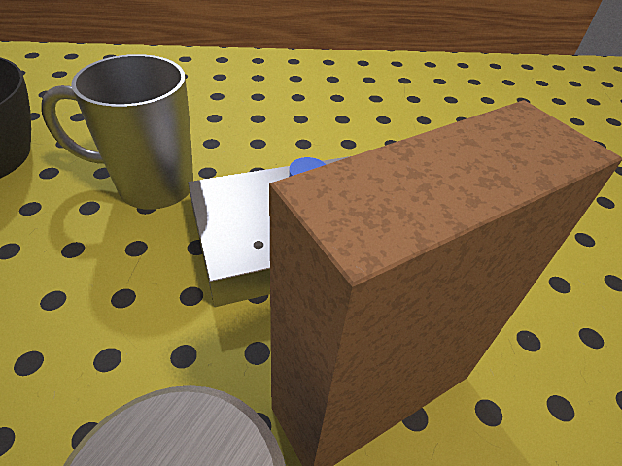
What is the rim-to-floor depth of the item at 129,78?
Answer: 10 cm
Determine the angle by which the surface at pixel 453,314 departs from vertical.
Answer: 0 deg
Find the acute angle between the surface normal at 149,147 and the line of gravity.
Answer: 86 deg
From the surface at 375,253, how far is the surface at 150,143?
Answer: 26 cm
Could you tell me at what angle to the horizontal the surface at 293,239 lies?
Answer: 90 deg
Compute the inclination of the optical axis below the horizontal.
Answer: 46 deg
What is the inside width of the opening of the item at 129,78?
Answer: 7 cm
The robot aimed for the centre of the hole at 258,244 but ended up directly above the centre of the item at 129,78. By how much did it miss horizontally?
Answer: 14 cm
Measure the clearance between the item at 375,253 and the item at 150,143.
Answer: 19 cm
